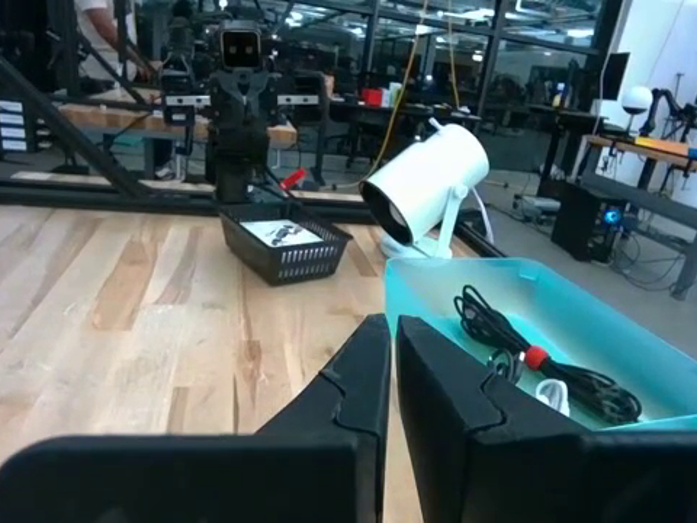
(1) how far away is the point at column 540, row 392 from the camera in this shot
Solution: 0.368 m
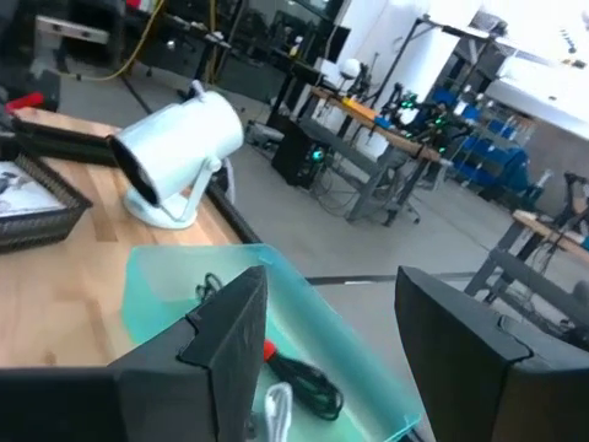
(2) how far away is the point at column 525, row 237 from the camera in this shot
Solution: 2.735 m
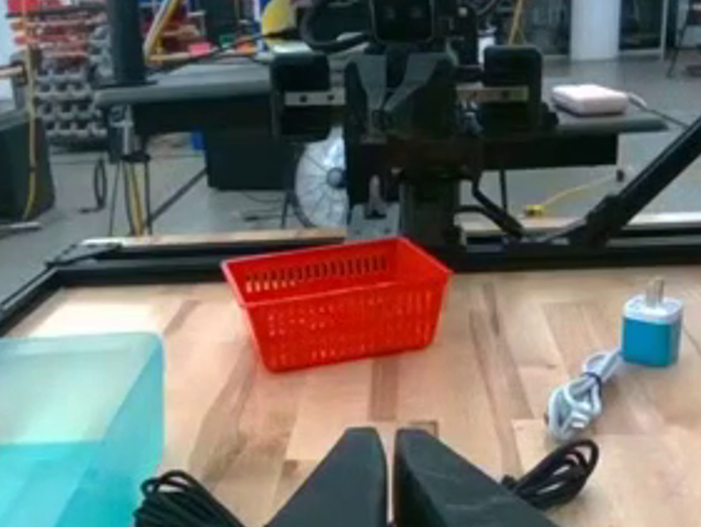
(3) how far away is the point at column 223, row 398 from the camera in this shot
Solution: 0.518 m
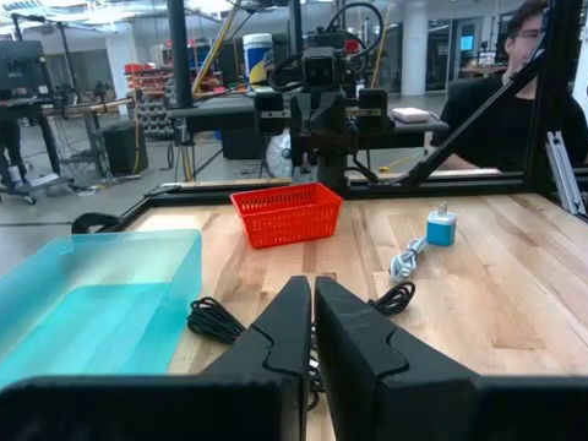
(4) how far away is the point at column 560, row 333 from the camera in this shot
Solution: 0.353 m
